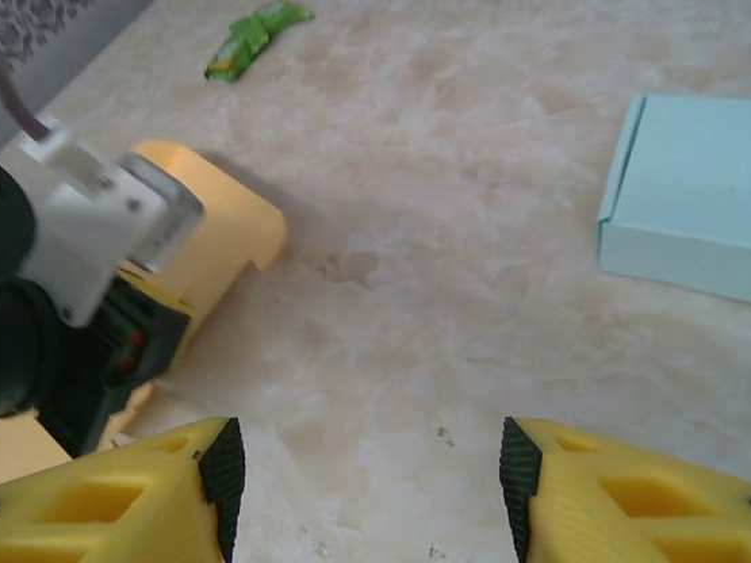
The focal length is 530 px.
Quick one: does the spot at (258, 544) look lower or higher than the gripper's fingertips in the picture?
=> Lower
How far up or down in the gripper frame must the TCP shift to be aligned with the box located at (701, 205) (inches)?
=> 1.0 inches down
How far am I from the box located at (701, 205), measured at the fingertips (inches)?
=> About 9.5 inches
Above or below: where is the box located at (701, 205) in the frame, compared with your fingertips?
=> Above
